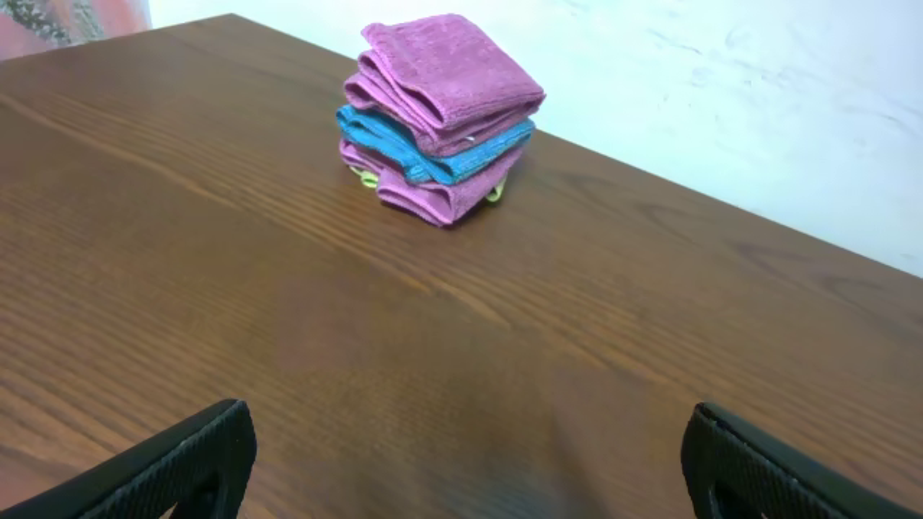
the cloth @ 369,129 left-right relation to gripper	left
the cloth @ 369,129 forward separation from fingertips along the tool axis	12.0 inches
